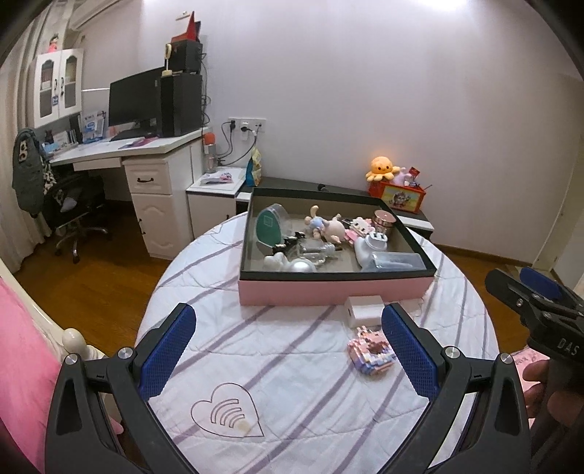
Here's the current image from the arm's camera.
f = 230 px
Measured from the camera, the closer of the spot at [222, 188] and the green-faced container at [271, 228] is the green-faced container at [271, 228].
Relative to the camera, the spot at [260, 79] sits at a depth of 110.3 centimetres.
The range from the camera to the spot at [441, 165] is 126.4 centimetres.
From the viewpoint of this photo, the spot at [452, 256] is 162.6 centimetres away.
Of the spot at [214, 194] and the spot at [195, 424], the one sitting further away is the spot at [214, 194].
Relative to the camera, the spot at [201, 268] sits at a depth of 31.7 centimetres.
